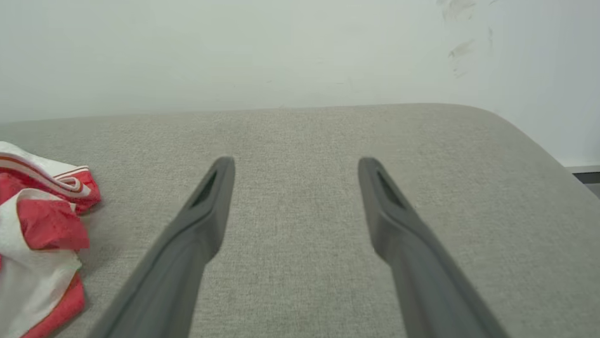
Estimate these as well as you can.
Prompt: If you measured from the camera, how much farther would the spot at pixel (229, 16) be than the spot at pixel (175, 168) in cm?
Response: 20.4

